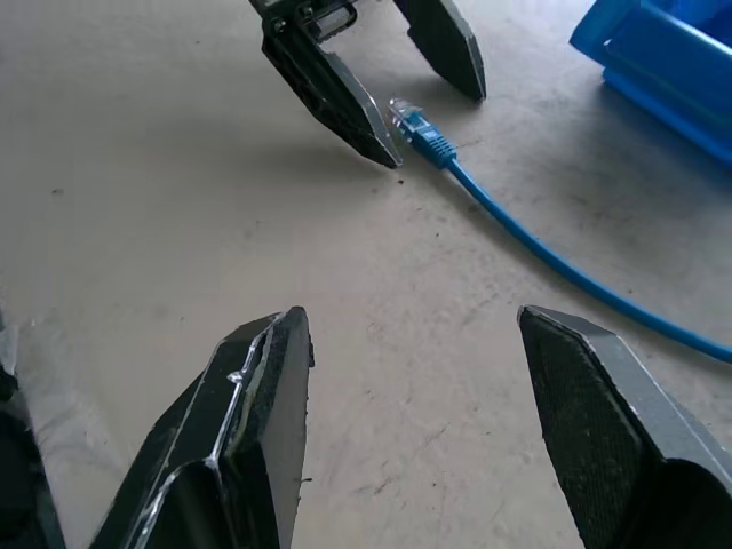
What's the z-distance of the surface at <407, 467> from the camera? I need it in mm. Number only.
143
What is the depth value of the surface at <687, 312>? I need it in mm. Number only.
166
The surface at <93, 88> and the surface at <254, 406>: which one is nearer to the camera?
surface at <254, 406>
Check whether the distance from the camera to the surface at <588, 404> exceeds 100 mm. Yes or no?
No.
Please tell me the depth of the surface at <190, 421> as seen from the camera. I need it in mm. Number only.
63
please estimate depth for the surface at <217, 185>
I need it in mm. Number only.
201
